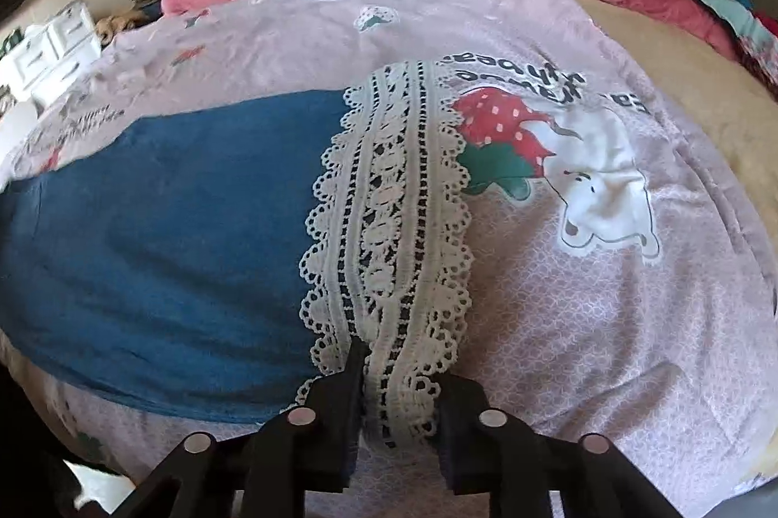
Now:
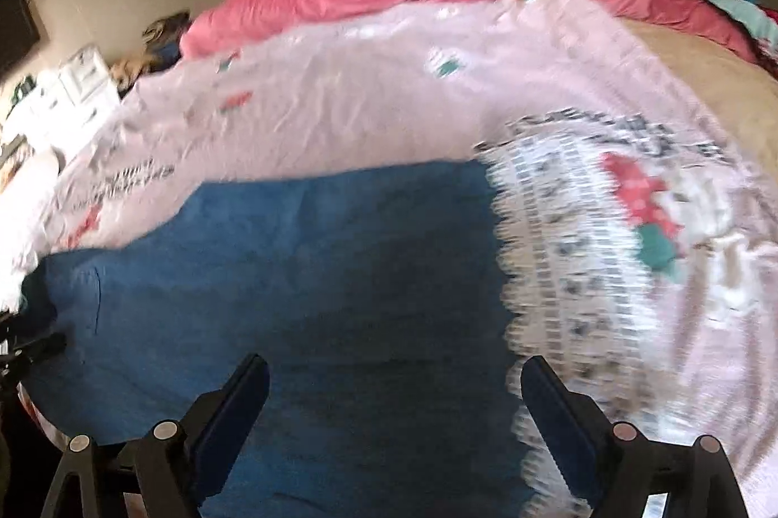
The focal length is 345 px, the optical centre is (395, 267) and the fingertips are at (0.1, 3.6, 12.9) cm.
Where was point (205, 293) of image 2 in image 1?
[112, 201]
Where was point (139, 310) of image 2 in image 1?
[63, 218]
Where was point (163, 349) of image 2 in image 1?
[71, 246]
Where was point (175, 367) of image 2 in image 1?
[75, 259]
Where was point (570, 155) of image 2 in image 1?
[421, 74]
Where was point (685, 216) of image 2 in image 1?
[563, 147]
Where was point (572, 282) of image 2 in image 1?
[377, 175]
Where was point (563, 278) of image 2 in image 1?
[371, 173]
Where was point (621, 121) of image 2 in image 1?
[527, 68]
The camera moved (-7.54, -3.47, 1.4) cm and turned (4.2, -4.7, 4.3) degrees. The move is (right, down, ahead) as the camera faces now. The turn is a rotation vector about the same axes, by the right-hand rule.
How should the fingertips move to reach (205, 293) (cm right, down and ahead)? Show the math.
In image 1: (112, 201)
Lens distortion: too large to triangulate
Depth ≈ 18.6 cm
Right of the camera ≈ -11.5 cm
Down from the camera ≈ 1.6 cm
Offset = (right, down, depth) − fingertips = (-11.5, 1.6, 18.6) − (0.1, 3.6, 12.9) = (-11.6, -2.0, 5.7) cm
Would closing now pinch that exact spot? no
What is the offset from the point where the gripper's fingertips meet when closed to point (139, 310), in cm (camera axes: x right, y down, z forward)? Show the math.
In image 1: (63, 218)
Lens distortion: too large to triangulate
Depth ≈ 18.5 cm
Right of the camera ≈ -17.4 cm
Down from the camera ≈ 2.9 cm
Offset = (right, down, depth) − fingertips = (-17.4, 2.9, 18.5) − (0.1, 3.6, 12.9) = (-17.5, -0.7, 5.6) cm
Would closing now pinch that exact spot? no
